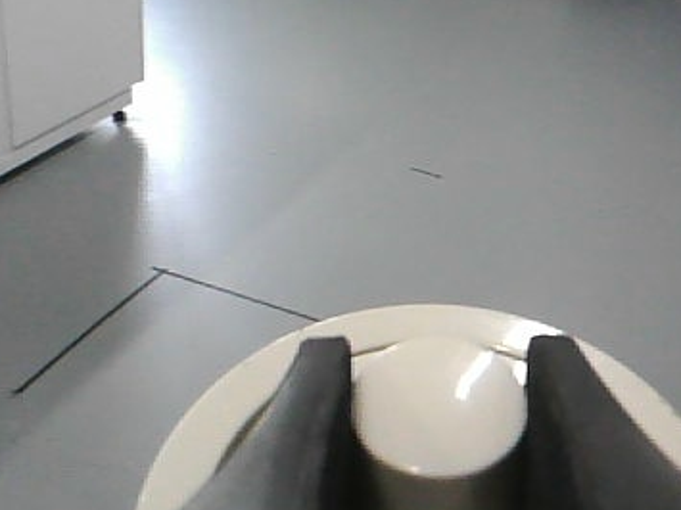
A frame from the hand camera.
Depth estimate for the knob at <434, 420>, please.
Roughly 5 in.
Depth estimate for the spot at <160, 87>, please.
Roughly 113 in.
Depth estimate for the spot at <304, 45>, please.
Roughly 129 in.
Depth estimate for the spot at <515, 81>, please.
Roughly 124 in.
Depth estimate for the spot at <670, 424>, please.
Roughly 6 in.
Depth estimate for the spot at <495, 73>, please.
Roughly 126 in.
